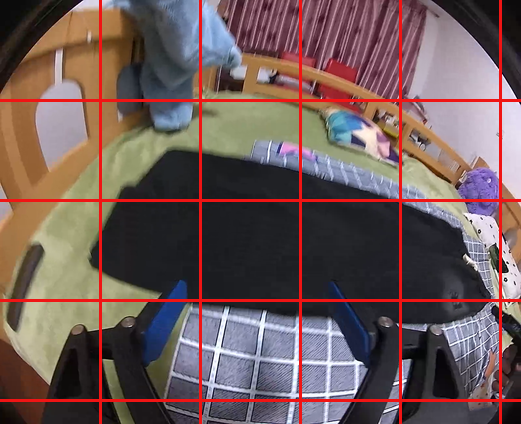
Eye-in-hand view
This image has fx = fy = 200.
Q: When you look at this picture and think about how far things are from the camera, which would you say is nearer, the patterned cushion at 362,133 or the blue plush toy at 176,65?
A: blue plush toy
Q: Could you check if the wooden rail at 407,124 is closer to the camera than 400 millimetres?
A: No.
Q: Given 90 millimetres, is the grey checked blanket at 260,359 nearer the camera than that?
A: No.
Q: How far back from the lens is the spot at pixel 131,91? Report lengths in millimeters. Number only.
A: 389
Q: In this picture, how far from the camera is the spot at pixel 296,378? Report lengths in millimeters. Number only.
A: 168
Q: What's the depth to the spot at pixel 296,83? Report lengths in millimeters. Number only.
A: 1429
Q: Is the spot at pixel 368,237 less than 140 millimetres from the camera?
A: No.
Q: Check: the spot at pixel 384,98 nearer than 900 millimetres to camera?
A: No.
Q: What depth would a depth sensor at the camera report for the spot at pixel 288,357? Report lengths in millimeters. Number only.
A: 186
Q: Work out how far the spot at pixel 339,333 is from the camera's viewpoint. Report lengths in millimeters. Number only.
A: 213
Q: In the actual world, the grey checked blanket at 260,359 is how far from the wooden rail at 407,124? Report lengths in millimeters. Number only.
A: 1263
